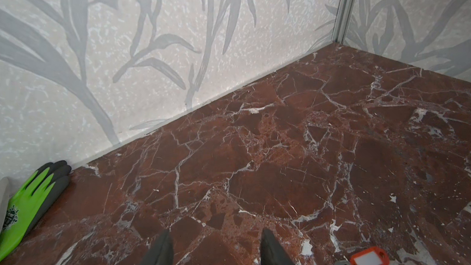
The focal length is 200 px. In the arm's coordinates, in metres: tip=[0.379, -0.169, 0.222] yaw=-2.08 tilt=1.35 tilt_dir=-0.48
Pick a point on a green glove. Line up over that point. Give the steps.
Green glove: at (41, 189)
Going straight down, the gripper lands: below the image
Offset right in the image ~ -0.355 m
Offset up in the image ~ 0.190 m
Image right, in the arm's axes = (cos(yaw), sin(yaw)) = (cos(-2.08), sin(-2.08)) = (-0.487, -0.873)
Image up, in the arm's axes = (-sin(yaw), cos(yaw)) = (0.873, -0.487)
Move = offset right * image right + offset up * image up = -0.355 * (-0.487, -0.873) + 0.190 * (0.873, -0.487) = (0.339, 0.217) m
New position = tip + move = (0.379, -0.169) + (0.339, 0.217) = (0.718, 0.048) m
Distance to move = sqrt(0.339**2 + 0.217**2) = 0.403 m
Lined up to begin with (within 0.02 m)? 0.403 >= 0.02, so no
